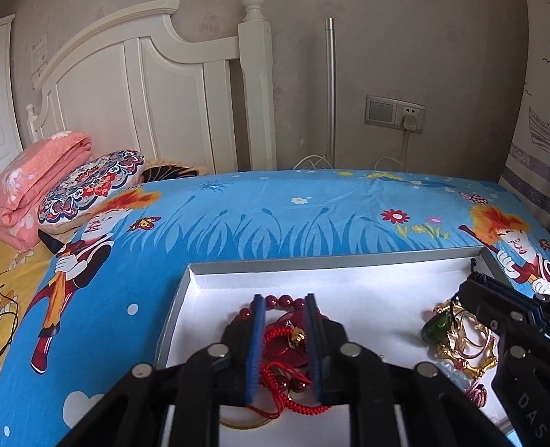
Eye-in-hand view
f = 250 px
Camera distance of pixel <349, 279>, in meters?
It's 0.206 m away.

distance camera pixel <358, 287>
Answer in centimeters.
About 20.2 cm.

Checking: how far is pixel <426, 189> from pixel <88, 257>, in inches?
Straight line: 20.1 in.

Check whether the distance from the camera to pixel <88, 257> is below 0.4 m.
yes

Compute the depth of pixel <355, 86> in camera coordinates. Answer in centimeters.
Depth: 60.8 cm.

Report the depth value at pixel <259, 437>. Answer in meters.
0.114 m.

